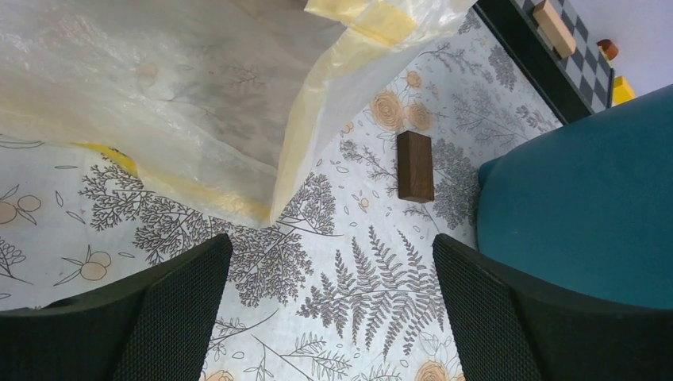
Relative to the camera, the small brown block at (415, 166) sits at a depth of 295mm.
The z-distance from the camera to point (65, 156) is 176mm.
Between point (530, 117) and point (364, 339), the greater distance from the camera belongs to point (530, 117).
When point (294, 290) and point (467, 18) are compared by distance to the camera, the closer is point (294, 290).
